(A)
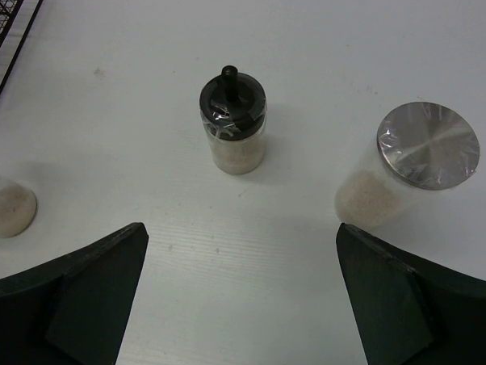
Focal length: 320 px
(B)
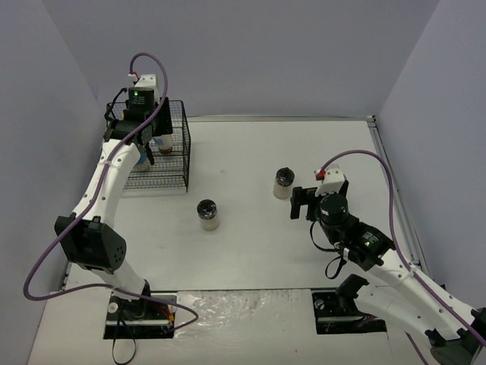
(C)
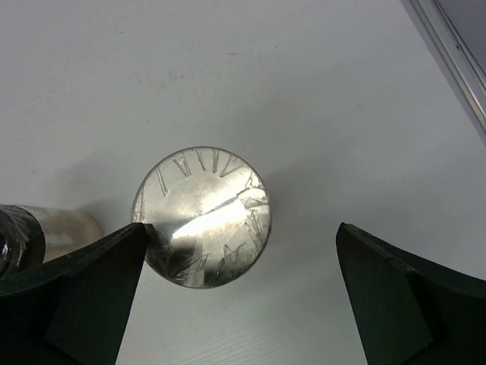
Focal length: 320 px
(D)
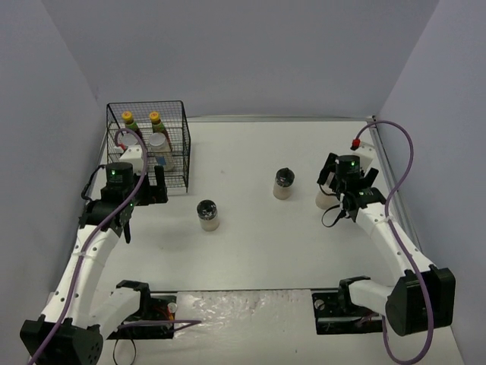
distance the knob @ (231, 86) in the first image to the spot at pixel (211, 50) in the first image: 213mm.
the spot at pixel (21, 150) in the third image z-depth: 321mm.
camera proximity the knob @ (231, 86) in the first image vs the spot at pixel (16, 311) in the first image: The spot at pixel (16, 311) in the first image.
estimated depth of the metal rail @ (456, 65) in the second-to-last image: 322mm.
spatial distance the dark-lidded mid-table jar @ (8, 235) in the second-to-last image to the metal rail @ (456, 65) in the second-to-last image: 415mm.
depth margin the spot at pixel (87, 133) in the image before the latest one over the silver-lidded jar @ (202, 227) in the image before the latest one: 173mm.
